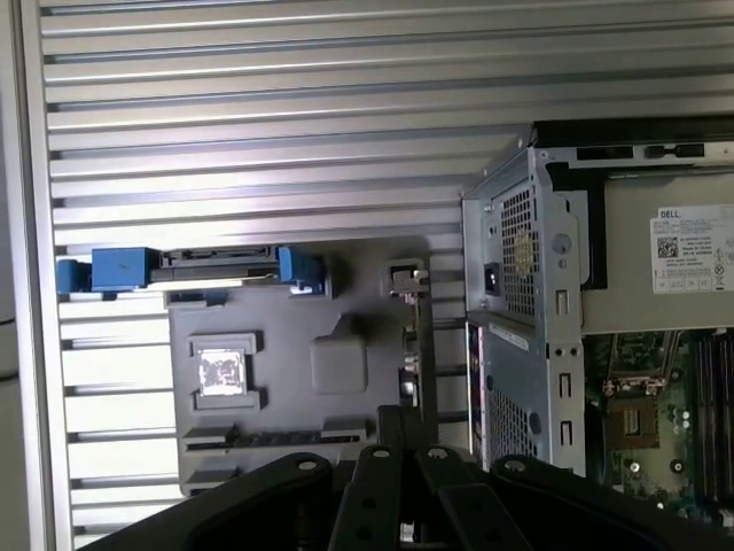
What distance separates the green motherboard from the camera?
Estimated at 14.2 inches.

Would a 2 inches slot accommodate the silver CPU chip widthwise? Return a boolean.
True

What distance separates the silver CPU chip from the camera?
The camera is 14.1 inches from the silver CPU chip.

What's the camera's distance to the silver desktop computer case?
Somewhere near 8.0 inches.

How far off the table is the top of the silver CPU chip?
Its top is 0.7 inches up.

